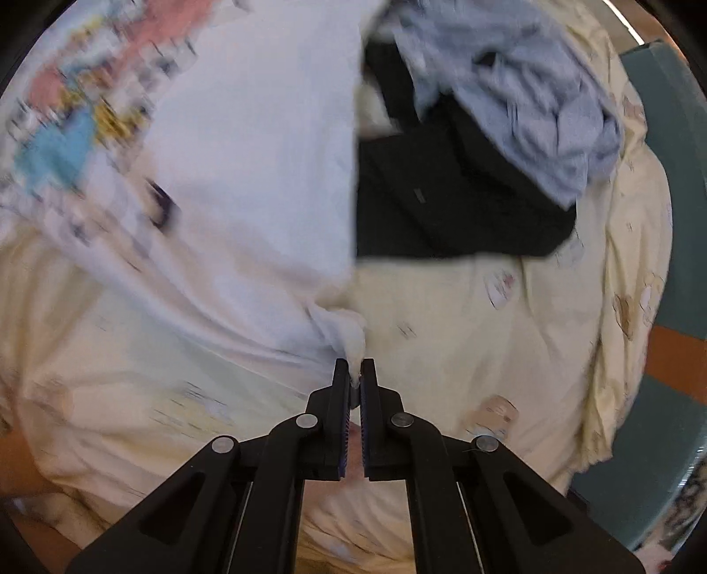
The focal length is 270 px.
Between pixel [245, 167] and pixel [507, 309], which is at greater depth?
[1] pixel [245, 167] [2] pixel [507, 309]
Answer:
2
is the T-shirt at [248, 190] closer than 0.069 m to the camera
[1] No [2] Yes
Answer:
1
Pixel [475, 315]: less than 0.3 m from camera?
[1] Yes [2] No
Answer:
1
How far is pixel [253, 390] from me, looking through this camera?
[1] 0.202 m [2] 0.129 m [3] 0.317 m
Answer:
2
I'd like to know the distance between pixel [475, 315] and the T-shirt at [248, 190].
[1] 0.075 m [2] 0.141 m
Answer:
2
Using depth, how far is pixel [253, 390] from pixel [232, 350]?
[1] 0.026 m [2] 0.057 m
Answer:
1
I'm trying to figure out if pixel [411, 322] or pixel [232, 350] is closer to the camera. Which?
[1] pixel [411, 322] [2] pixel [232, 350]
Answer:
2
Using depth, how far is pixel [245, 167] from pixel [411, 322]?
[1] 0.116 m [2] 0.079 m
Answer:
1
